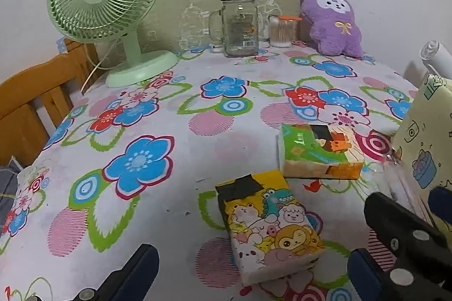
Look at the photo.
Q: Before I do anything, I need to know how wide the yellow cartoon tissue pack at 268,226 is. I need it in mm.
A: 52 mm.
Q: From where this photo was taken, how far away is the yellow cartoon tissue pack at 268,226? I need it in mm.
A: 141 mm.
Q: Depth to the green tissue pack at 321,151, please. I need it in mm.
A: 194 mm.
